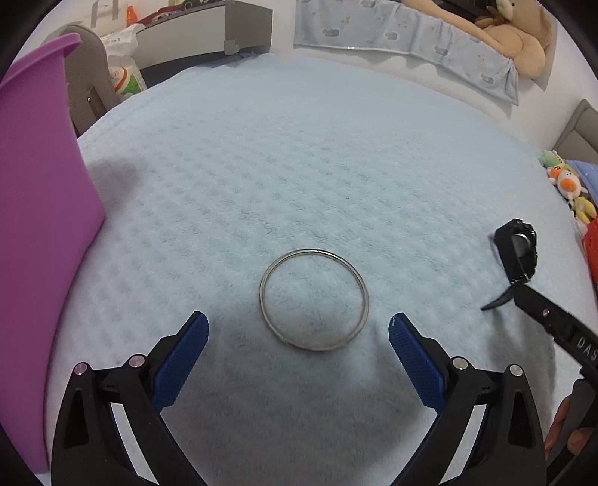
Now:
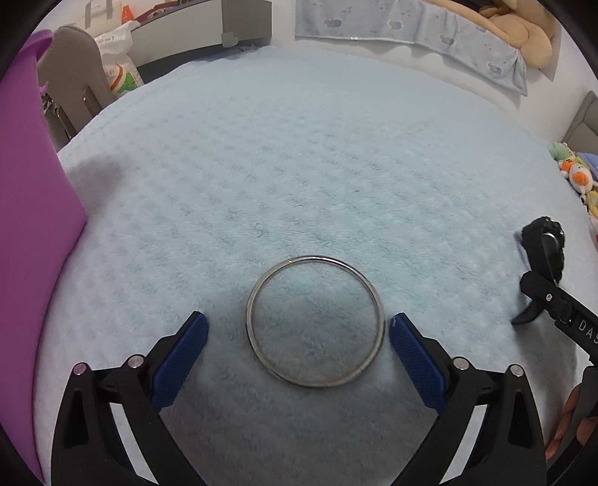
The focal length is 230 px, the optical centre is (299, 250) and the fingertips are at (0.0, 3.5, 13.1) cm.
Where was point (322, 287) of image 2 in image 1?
[319, 273]
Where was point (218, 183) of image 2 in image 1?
[231, 189]
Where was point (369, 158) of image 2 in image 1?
[358, 170]
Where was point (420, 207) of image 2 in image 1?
[401, 212]
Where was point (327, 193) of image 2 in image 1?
[322, 200]
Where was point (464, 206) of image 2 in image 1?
[440, 211]
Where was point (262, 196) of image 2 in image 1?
[270, 201]
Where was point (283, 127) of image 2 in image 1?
[284, 140]
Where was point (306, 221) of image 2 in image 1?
[305, 221]
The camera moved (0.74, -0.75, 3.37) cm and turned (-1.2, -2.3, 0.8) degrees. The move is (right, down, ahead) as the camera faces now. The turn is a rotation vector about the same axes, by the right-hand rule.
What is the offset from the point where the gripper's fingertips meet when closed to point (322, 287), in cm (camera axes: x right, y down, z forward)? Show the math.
Match in image 1: (319, 273)
Lens distortion: small
With the camera's turn undone = (319, 273) rotated by (1.2, 2.3, -0.8) degrees = (329, 268)
Disparity in y = 268 - 287 = -19 px
Pixels from centre = 268 - 250 = 18 px
Depth = (focal length · move down - pixels from centre · move ahead) / disparity = (230 · (-0.75) - 18 · 3.37) / (-19) = (-172.5 - 60.66) / (-19) = -233.16 / (-19) = 12.3 cm
Right of the camera = (x - centre x) · depth / focal length = (322 - 299) · 12.3 / 230 = 1.2 cm
Down from the camera = (y - centre y) · depth / focal length = (287 - 250) · 12.3 / 230 = 2.0 cm
Offset = (right, down, depth) - fingertips = (1.2, 2.0, 12.3) - (0.0, 3.5, 13.1) = (1.2, -1.5, -0.8) cm
Would the fingertips close on that exact spot? maybe
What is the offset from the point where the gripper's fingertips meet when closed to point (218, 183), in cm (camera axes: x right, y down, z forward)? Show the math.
Match in image 1: (231, 189)
Lens distortion: small
With the camera's turn undone = (231, 189) rotated by (1.2, 2.3, -0.8) degrees = (240, 185)
Disparity in x = 240 - 218 = 22 px
Pixels from centre = 240 - 299 = -59 px
Depth = (focal length · move right - pixels from centre · move ahead) / disparity = (230 · 0.74 - (-59) · 3.37) / 22 = (170.2 - (-198.83)) / 22 = 369.03 / 22 = 16.8 cm
Right of the camera ≈ -6.4 cm
Down from the camera ≈ -5.3 cm
Offset = (right, down, depth) - fingertips = (-6.4, -5.3, 16.8) - (0.0, 3.5, 13.1) = (-6.4, -8.8, 3.7) cm
Would the fingertips close on that exact spot? no
